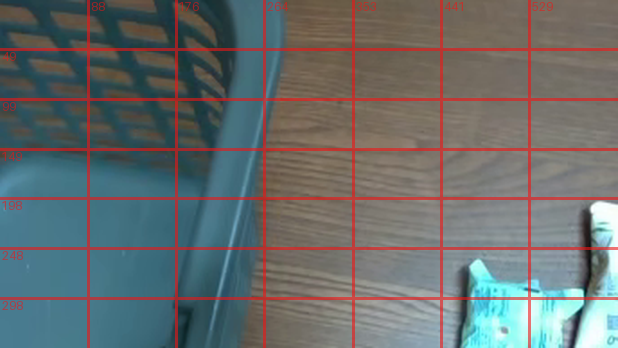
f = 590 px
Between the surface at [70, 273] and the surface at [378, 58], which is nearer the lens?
The surface at [70, 273].
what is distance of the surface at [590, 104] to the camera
Roughly 19 inches.
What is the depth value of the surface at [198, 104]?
Roughly 13 inches.
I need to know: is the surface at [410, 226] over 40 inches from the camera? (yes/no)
No.
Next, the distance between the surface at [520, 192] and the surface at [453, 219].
Roughly 2 inches.
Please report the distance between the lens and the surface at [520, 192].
Roughly 18 inches.
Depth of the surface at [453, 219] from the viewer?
Roughly 18 inches.
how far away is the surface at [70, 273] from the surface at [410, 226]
Roughly 10 inches.
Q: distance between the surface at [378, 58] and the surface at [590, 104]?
Roughly 7 inches.
